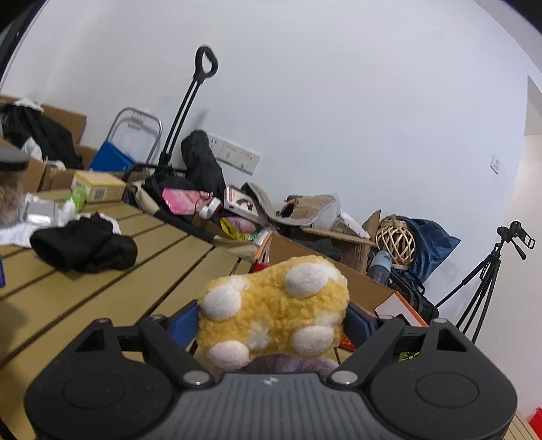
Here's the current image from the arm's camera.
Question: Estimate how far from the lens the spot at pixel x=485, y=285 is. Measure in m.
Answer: 0.865 m

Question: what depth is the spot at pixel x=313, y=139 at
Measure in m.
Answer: 1.023 m

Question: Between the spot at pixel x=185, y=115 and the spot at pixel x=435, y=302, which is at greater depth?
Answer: the spot at pixel x=435, y=302

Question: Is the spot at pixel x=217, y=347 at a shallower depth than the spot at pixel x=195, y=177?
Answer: yes

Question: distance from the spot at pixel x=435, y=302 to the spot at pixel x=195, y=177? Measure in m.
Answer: 1.385 m

